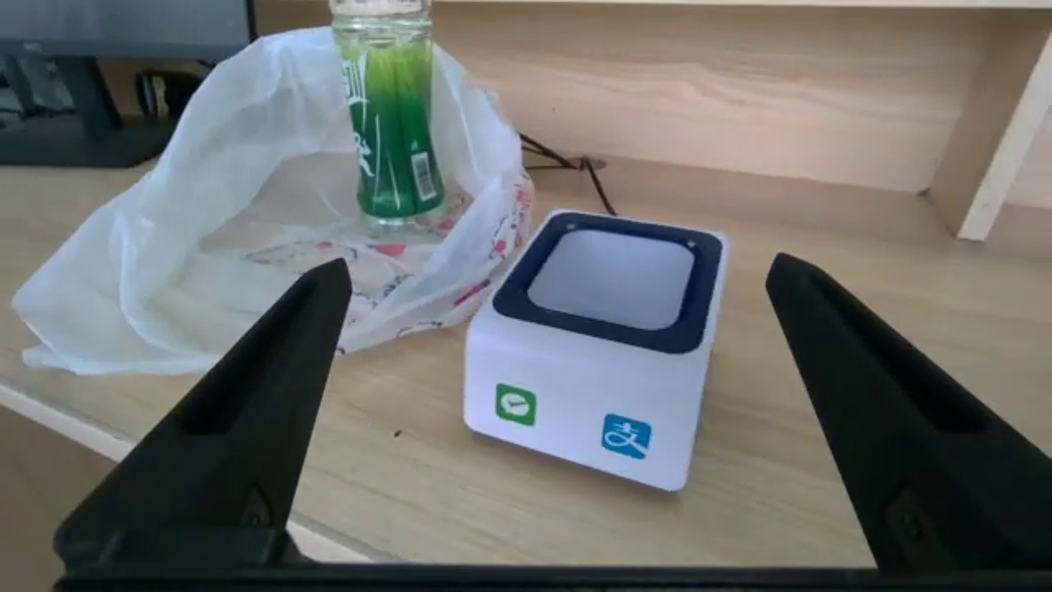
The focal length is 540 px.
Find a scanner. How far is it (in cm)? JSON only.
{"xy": [600, 370], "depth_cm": 20.9}
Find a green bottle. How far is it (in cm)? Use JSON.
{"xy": [392, 140], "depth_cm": 40.5}
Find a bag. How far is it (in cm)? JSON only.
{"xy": [148, 282], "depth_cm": 30.7}
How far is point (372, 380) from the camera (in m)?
0.28
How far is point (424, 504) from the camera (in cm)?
22.2
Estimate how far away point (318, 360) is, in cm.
10.3
